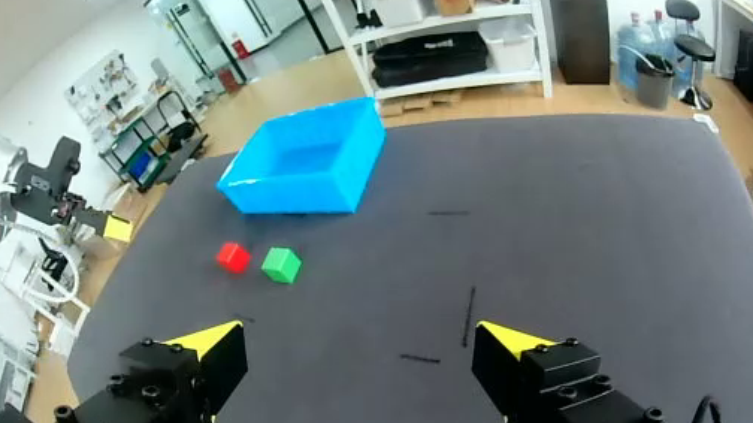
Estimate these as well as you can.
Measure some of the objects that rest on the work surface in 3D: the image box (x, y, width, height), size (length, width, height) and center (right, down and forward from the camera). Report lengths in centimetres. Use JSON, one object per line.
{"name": "green cube", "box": [261, 247, 41, 37], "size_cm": [3.4, 3.1, 2.8], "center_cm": [-11.0, 6.6, 36.1]}

